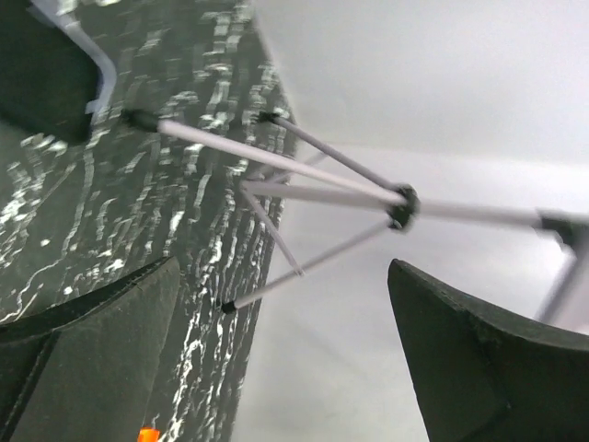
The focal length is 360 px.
- farther from camera (the surface at 395,63 vs the phone case at 104,72): the surface at 395,63
- farther from camera (the surface at 450,145 vs the surface at 439,59): the surface at 450,145
- farther from camera (the surface at 186,255 vs the surface at 259,41): the surface at 259,41
- farther from camera (the surface at 340,264 vs the surface at 432,289): the surface at 340,264
